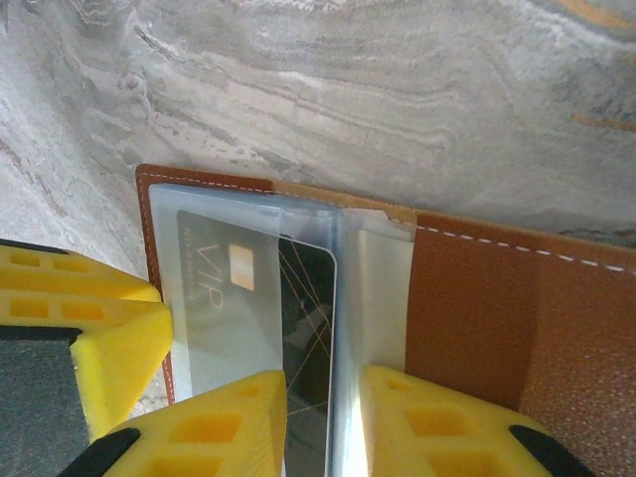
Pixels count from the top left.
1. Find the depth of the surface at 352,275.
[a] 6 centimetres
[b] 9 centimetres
b
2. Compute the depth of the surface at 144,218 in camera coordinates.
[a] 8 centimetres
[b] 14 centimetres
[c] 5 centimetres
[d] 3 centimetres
b
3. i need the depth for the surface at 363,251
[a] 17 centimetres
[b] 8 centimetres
b
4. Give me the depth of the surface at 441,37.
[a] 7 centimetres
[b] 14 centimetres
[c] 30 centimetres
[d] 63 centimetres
a
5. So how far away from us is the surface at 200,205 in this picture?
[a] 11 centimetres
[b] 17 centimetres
a
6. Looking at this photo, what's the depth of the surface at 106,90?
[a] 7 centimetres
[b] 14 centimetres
b
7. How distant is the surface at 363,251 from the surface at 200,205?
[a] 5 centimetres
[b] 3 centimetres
a
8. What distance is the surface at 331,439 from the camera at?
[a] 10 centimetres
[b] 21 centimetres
a
